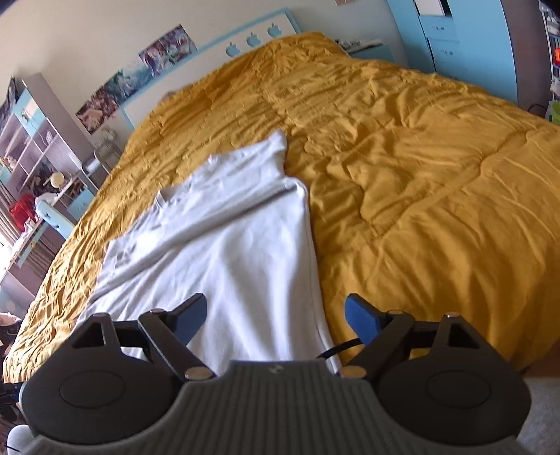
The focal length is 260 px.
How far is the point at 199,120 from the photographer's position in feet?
4.411

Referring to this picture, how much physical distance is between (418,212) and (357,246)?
6.1cm

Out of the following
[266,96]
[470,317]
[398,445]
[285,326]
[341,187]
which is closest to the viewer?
[398,445]

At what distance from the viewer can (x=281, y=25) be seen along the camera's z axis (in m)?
1.454

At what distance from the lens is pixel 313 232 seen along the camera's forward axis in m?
0.255

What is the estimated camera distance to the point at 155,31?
1394 millimetres

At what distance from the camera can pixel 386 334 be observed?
76 millimetres

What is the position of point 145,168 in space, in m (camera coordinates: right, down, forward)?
(-0.661, -0.339, 1.175)

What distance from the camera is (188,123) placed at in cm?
141.5

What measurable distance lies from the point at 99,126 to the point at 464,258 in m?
2.591

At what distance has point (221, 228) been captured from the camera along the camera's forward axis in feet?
1.177

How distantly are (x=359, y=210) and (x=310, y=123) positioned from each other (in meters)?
0.317

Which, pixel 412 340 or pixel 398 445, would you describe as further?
pixel 412 340

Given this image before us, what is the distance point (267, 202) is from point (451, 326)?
0.293m

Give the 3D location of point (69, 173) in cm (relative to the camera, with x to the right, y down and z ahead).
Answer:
(-180.5, -53.9, 171.5)

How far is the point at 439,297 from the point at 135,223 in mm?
659

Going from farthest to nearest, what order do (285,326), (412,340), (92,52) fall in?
(92,52), (285,326), (412,340)

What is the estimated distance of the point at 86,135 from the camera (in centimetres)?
183.3

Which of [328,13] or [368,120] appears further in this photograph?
[328,13]

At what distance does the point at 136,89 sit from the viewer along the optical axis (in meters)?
1.680

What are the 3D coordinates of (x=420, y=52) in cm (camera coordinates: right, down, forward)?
(110.3, -139.6, 140.7)

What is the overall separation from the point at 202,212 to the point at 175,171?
1.360 feet

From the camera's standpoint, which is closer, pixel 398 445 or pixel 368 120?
pixel 398 445
